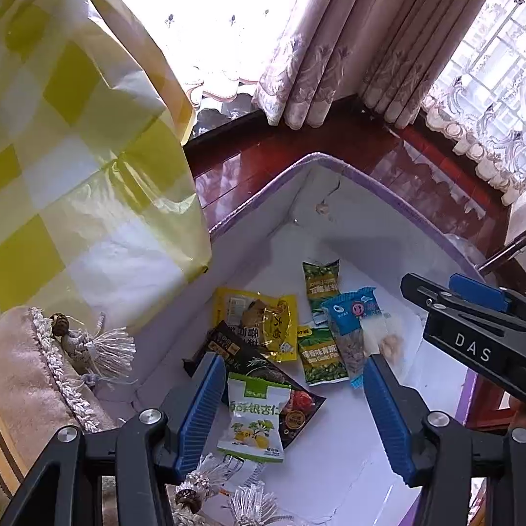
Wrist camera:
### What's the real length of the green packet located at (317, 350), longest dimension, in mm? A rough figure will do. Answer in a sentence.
Along its longest axis, the green packet located at (317, 350) measures 59 mm.

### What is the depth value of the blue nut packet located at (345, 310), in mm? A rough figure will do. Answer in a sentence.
The estimated depth of the blue nut packet located at (345, 310) from the camera is 333 mm.

